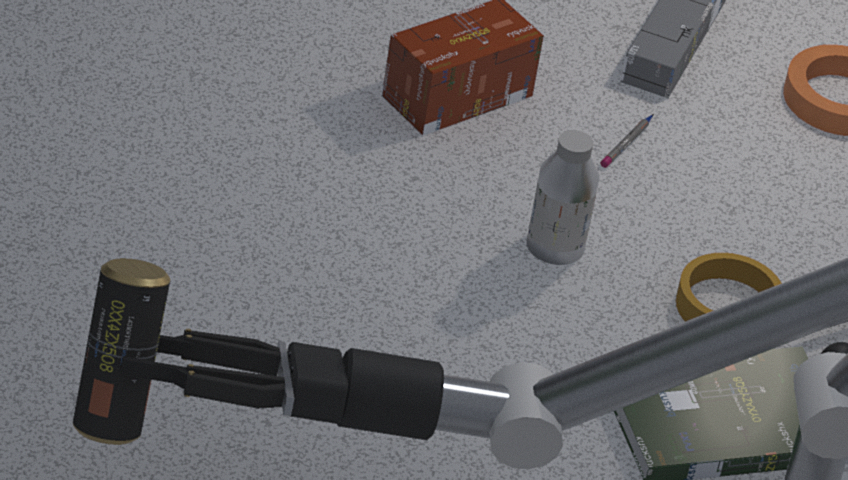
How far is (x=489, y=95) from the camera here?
2.942 metres

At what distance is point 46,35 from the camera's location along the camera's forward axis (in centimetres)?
296.3

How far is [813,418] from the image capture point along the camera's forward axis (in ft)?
8.037

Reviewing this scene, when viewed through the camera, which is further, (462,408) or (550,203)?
(550,203)

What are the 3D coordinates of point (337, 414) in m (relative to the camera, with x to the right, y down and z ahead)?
(-0.065, 0.131, 2.417)

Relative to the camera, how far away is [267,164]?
2.861 metres

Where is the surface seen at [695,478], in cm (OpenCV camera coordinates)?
(22.1, 19.5, 262.2)

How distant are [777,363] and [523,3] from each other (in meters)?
0.543

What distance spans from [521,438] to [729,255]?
1.401 feet

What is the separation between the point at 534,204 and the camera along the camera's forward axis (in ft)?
9.152

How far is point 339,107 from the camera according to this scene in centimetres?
293.6

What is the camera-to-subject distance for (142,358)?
2.411 m

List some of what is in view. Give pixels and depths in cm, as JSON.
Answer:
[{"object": "bottle", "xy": [564, 201], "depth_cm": 275.9}, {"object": "can", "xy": [116, 338], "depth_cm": 240.1}]

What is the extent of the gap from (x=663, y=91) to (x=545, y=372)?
0.588m

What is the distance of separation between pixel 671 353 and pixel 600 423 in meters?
0.251

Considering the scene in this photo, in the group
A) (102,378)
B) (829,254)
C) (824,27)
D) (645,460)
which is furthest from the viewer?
(824,27)

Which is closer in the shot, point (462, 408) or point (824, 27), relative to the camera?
point (462, 408)

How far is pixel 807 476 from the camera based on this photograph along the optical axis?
8.225 ft
